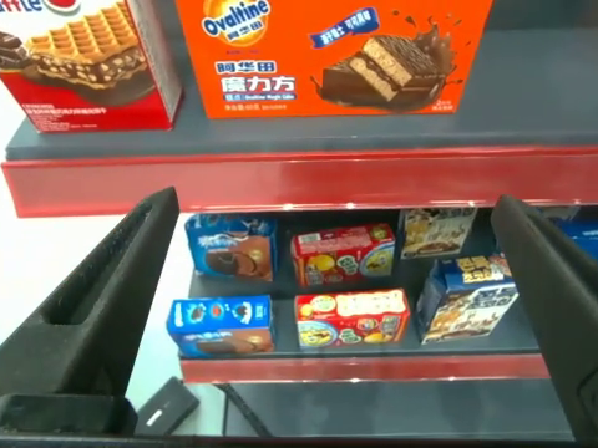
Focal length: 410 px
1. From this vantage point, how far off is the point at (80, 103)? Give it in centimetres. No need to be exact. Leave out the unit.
26
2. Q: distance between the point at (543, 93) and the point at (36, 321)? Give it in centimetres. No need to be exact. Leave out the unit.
33
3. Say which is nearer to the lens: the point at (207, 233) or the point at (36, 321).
point at (36, 321)
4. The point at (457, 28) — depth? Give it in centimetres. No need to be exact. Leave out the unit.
22
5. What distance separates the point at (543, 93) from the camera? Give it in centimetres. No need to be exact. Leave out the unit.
29
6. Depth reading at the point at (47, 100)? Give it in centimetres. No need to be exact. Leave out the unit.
25
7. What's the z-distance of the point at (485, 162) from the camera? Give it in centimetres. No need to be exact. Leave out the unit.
26
